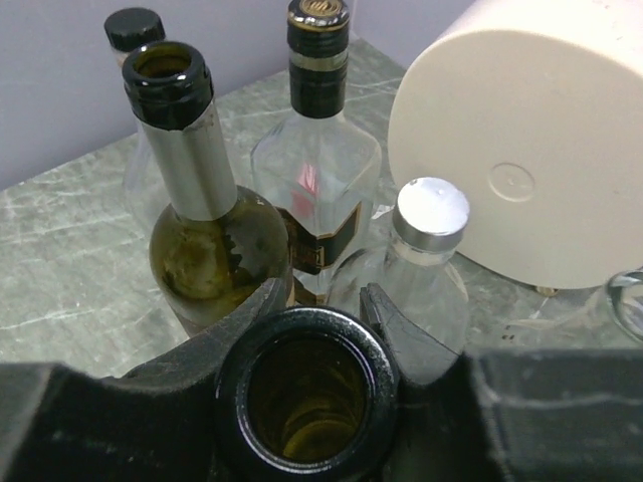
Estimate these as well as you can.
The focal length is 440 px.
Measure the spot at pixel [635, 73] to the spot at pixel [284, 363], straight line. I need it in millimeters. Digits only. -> 254
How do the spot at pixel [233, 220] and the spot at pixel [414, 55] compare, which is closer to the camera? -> spot at pixel [233, 220]
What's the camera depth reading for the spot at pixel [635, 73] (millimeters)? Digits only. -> 229
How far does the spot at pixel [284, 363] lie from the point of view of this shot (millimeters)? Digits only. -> 94
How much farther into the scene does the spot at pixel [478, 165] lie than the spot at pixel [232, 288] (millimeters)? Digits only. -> 122
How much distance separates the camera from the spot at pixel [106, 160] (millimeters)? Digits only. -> 518
